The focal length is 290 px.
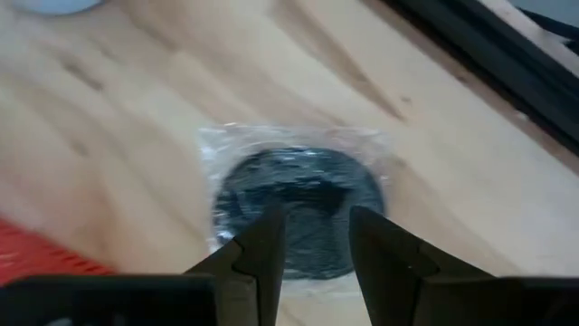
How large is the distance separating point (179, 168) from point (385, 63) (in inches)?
5.47

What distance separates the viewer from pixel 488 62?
0.164 meters

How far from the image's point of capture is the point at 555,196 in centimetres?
17.0

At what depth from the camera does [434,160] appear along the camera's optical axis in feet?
0.568

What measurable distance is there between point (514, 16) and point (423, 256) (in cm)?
17.9

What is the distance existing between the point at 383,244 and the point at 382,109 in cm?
11.7

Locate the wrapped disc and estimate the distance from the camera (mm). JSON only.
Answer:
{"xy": [298, 210], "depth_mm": 166}

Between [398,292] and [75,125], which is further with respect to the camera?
[75,125]

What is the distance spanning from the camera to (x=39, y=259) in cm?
13.5

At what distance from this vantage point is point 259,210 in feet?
0.550

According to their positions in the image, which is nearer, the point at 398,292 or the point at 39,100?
the point at 398,292

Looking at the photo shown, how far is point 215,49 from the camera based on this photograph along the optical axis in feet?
0.585

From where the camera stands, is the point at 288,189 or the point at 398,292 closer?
the point at 398,292

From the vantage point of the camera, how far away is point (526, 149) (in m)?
0.171

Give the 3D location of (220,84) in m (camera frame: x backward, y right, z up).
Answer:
(-0.178, -0.042, 0.048)

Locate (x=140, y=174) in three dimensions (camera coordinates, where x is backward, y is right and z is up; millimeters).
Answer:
(-178, -91, -6)

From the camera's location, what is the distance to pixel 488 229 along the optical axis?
0.562 feet

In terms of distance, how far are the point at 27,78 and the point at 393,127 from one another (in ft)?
0.745
